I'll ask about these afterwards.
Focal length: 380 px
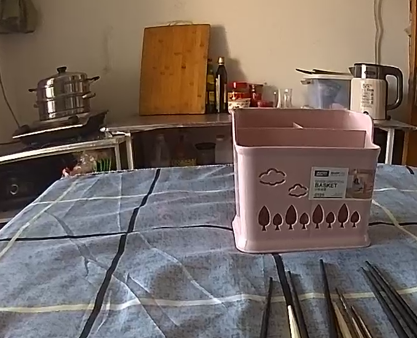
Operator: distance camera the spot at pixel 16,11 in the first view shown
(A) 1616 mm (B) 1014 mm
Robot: A
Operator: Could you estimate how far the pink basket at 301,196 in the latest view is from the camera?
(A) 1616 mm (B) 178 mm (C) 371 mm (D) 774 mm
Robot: C
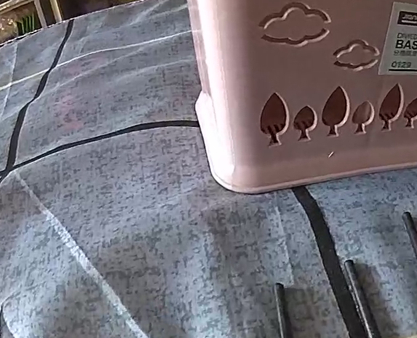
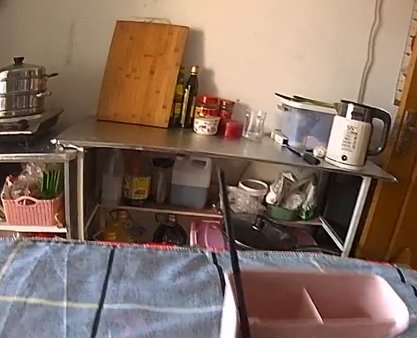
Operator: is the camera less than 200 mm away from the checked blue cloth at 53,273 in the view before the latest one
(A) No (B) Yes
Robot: B
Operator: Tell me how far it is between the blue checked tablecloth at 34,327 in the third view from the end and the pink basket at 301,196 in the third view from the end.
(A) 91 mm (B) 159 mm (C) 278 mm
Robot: C
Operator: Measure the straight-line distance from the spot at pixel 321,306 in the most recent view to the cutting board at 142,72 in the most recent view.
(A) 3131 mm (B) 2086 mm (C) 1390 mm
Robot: C
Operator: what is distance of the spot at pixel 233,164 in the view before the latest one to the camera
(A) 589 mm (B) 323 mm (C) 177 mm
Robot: C
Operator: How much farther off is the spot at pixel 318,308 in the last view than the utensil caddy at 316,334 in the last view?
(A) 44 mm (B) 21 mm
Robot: A
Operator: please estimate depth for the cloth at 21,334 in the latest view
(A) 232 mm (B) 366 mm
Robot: B
